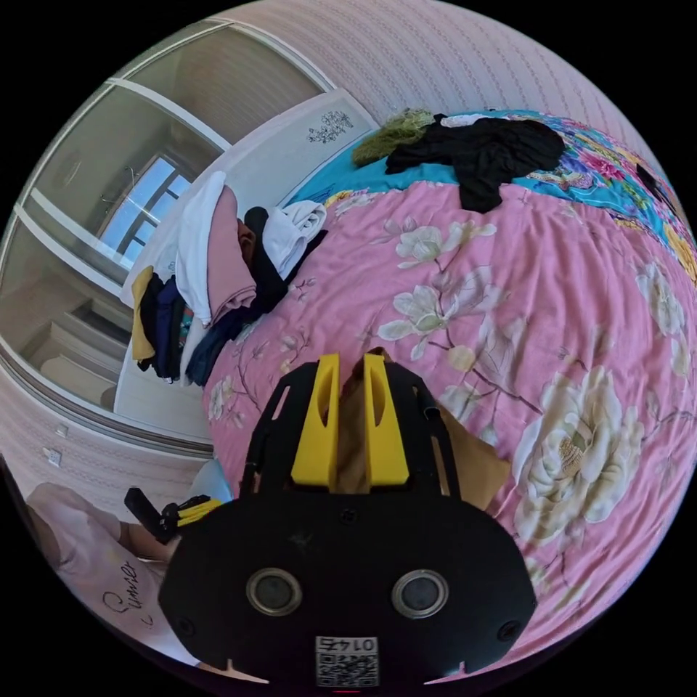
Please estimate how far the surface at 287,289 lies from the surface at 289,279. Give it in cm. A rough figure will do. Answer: The distance is about 4 cm.
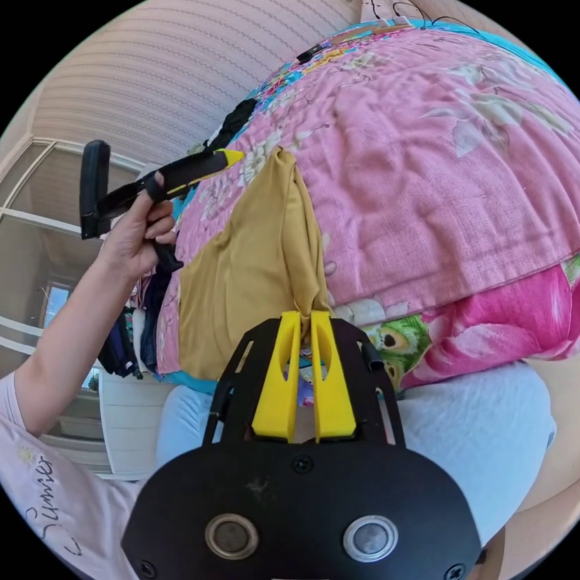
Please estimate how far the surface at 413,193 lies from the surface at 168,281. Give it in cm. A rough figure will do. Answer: The distance is about 95 cm.
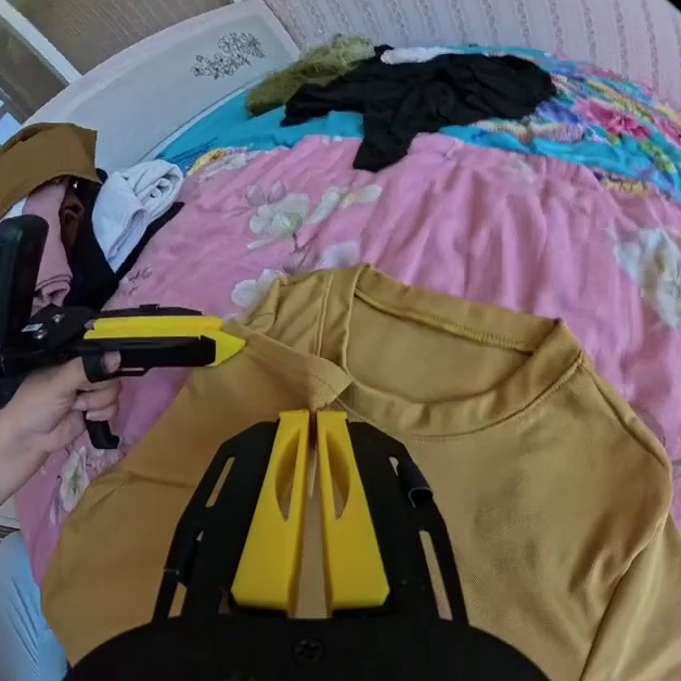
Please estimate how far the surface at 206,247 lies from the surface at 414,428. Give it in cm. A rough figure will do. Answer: The distance is about 36 cm.
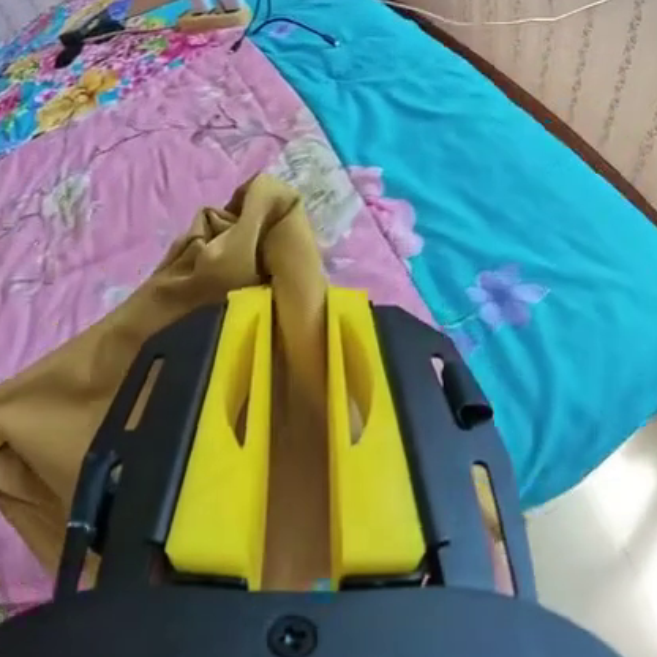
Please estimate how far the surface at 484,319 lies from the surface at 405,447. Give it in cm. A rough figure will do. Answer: The distance is about 36 cm.
